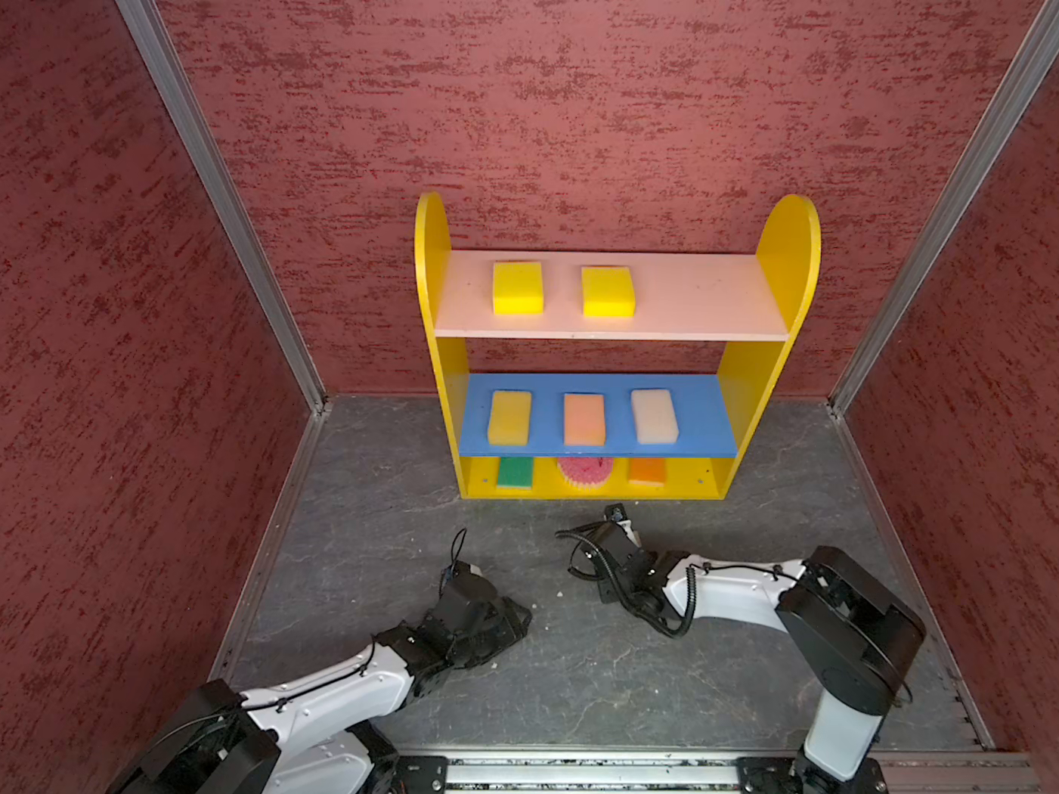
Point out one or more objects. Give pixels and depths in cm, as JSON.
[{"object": "salmon pink sponge", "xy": [584, 414], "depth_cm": 98.3}, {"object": "green yellow sponge", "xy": [515, 472], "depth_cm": 107.1}, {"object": "pale pink sponge", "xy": [655, 414], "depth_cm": 99.1}, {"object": "dark yellow sponge", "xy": [509, 421], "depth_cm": 98.0}]
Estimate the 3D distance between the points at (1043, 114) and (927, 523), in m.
0.647
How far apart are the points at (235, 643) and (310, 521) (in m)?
0.234
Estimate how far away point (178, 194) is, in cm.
82.1
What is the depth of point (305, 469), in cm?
113.1
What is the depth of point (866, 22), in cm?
73.3
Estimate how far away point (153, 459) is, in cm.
76.4
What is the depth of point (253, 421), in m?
1.020
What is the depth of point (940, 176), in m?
0.901
